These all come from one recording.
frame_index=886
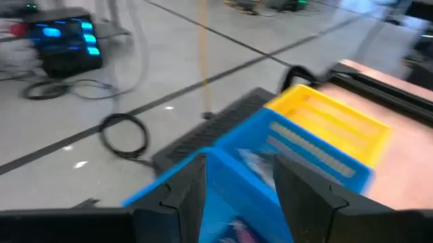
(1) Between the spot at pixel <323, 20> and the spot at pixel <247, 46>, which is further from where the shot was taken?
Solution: The spot at pixel <323, 20>.
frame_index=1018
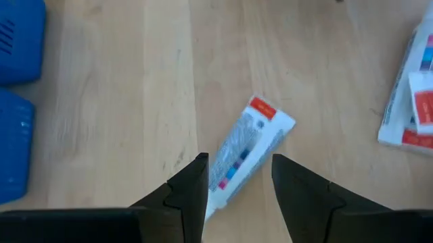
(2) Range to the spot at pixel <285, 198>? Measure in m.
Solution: Approximately 0.09 m.
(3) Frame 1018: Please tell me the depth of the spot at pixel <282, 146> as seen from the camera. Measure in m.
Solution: Approximately 0.16 m.
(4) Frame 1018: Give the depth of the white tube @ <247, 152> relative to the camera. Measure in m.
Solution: Approximately 0.15 m.
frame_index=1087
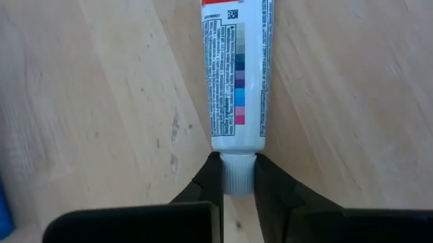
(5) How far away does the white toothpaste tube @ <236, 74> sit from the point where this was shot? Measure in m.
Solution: Approximately 0.09 m.
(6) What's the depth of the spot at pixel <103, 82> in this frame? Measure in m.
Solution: Approximately 0.14 m.
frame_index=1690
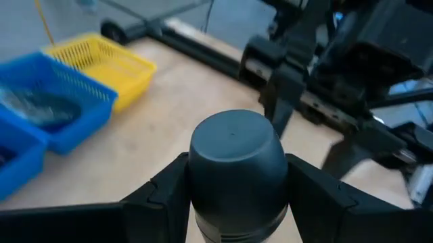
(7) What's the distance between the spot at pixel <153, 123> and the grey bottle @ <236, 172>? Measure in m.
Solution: Approximately 0.34 m.
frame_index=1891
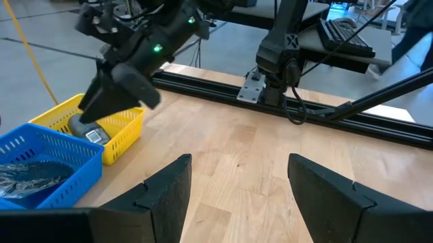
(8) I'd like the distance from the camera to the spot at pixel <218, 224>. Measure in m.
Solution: Approximately 0.29 m.
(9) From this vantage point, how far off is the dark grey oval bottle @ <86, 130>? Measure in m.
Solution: Approximately 0.37 m.
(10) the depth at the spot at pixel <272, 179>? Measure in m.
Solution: Approximately 0.36 m.
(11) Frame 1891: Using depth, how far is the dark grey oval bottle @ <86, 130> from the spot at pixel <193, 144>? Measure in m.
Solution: Approximately 0.19 m.
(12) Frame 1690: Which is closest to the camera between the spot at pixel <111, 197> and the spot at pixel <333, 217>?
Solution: The spot at pixel <333, 217>.
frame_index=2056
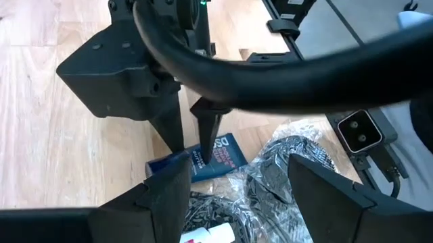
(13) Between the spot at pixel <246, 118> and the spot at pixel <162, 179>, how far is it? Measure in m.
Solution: Approximately 0.20 m.
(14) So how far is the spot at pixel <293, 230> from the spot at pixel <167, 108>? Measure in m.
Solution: Approximately 0.16 m.
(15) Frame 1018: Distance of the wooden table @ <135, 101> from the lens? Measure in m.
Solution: Approximately 0.19 m.
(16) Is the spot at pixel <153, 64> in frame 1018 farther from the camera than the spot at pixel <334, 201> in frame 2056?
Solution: Yes.
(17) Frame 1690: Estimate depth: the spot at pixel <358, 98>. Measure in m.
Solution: Approximately 0.17 m.
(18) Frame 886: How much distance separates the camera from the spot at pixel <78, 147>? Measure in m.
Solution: Approximately 1.30 m.
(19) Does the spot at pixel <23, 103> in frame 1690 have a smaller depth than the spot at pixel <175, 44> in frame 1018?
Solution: No.
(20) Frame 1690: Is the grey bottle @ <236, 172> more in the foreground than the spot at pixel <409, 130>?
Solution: Yes.
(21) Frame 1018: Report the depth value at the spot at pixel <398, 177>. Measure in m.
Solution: Approximately 0.14 m.
